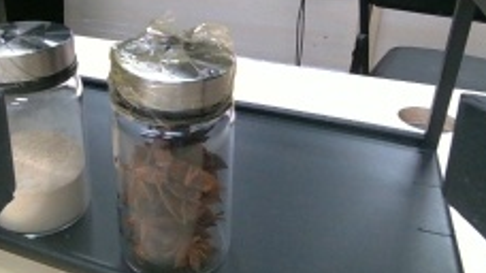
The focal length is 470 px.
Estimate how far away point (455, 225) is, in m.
0.334
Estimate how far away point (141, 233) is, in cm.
25.2
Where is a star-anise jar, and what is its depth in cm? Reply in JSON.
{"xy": [173, 152], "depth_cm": 22.3}
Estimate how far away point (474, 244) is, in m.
0.317
